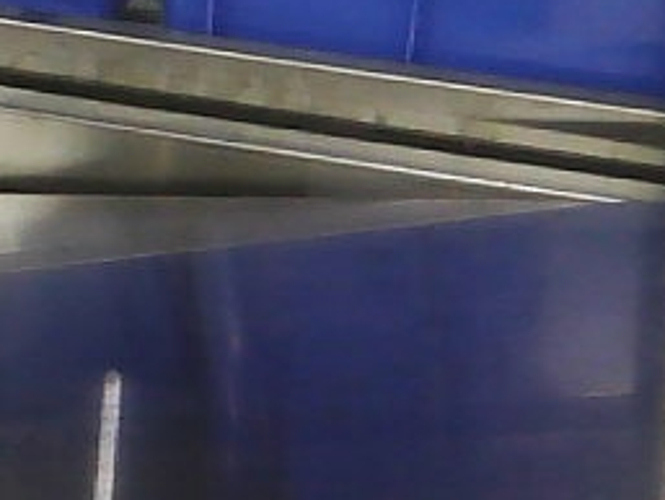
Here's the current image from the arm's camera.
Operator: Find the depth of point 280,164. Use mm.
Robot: 567 millimeters
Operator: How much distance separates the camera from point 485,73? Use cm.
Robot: 60.6 centimeters
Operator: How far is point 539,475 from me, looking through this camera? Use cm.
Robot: 34.2 centimeters
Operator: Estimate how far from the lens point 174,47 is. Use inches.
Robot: 22.6 inches
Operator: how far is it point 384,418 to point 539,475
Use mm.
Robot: 51 millimeters
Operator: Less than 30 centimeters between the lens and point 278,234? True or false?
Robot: false
